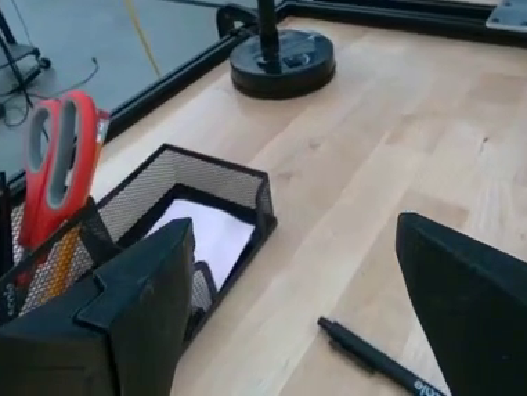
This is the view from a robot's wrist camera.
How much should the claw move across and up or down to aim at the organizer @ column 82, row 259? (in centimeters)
left 11.3 centimetres, then down 9.8 centimetres

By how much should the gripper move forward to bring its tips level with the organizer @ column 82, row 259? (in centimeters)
13.4 centimetres

